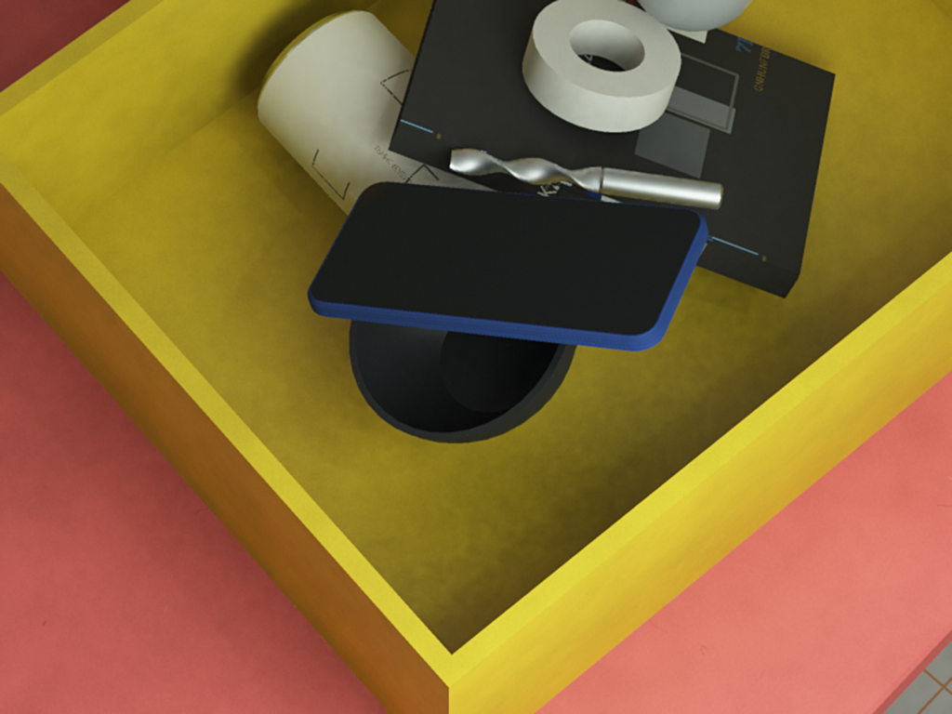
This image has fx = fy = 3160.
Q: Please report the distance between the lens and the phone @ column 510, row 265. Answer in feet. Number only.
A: 4.0
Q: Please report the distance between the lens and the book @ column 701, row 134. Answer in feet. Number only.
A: 4.3
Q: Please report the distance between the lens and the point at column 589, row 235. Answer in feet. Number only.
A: 4.0
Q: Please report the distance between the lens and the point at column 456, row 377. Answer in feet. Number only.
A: 4.2
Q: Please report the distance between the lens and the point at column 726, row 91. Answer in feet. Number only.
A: 4.4
